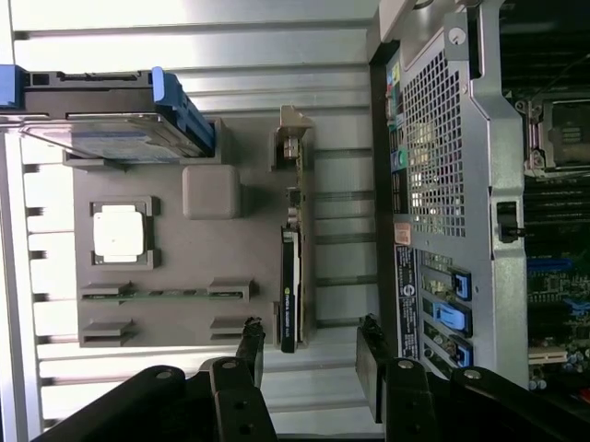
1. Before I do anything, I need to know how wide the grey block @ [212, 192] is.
30 mm
